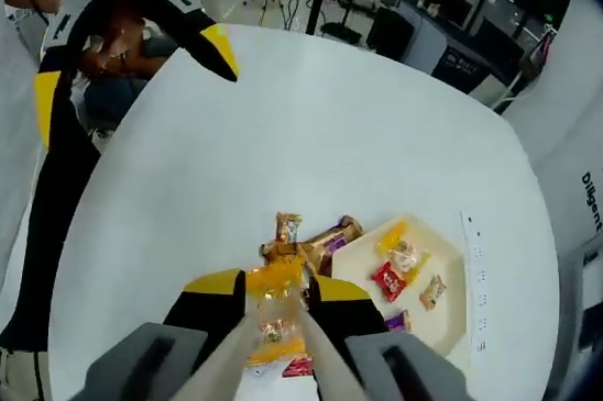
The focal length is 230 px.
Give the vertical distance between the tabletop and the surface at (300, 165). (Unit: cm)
0.0 cm
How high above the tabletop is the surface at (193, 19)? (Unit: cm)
17.3 cm
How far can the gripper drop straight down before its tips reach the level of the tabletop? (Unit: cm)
10.9 cm
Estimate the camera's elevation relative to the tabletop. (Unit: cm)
24.4 cm
